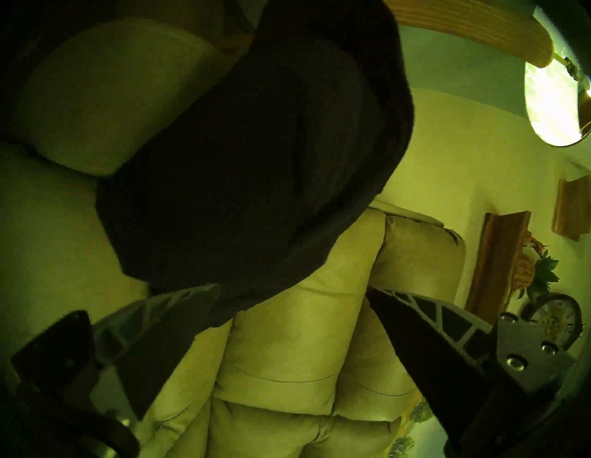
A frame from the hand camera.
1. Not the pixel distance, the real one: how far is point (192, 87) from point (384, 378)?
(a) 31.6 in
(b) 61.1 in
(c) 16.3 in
(a)
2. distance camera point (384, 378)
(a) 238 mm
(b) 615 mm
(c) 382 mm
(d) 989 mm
(b)
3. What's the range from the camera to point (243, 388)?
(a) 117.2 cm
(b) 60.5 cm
(b)
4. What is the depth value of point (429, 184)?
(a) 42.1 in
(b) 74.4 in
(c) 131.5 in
(a)
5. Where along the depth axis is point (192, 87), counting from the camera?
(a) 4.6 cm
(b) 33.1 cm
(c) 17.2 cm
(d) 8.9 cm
(c)
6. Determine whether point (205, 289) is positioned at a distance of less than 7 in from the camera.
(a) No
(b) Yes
(b)
